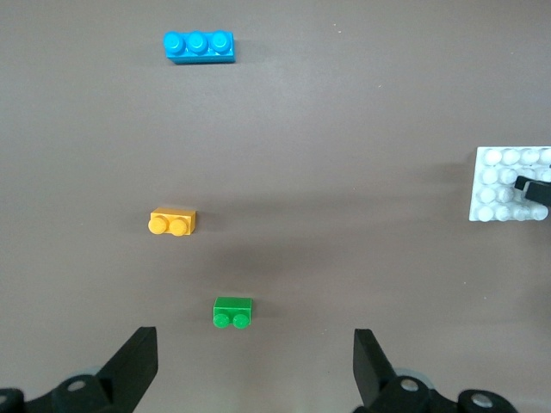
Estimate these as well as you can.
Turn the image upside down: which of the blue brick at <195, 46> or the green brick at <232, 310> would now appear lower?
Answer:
The blue brick.
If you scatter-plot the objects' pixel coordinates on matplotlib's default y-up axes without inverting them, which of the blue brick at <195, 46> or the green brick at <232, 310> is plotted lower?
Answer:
The blue brick.
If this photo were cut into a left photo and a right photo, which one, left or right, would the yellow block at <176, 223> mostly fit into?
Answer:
Left.
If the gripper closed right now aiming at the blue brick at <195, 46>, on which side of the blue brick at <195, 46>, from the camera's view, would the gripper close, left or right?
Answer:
Right.
